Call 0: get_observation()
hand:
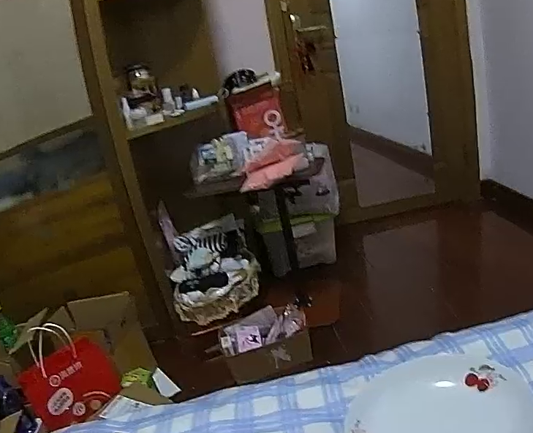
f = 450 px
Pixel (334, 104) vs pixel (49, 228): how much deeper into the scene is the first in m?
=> 0.53 m
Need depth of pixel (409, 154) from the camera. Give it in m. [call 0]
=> 2.09 m
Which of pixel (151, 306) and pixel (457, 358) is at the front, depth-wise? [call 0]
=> Pixel (457, 358)
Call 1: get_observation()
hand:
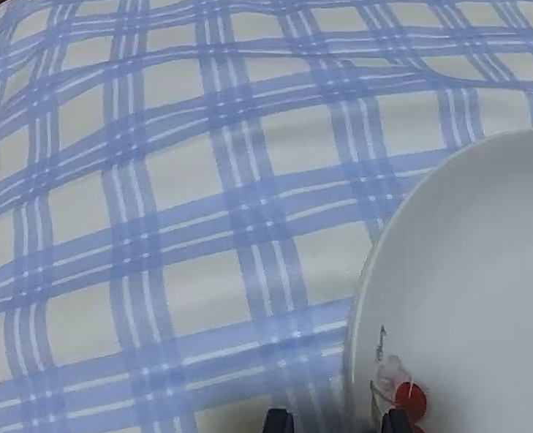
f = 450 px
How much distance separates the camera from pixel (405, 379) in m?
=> 0.13 m
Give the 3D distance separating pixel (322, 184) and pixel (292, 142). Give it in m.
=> 0.02 m
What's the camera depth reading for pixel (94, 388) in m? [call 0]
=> 0.99 m
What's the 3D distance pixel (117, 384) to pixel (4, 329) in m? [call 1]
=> 0.06 m
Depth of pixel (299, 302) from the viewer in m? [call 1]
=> 0.16 m
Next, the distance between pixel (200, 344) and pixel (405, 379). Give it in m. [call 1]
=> 0.07 m
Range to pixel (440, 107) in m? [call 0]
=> 1.97 m
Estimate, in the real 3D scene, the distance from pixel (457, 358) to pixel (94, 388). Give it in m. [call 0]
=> 0.88 m
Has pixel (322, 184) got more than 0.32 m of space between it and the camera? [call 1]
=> Nope
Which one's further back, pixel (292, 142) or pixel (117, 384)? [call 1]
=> Pixel (292, 142)
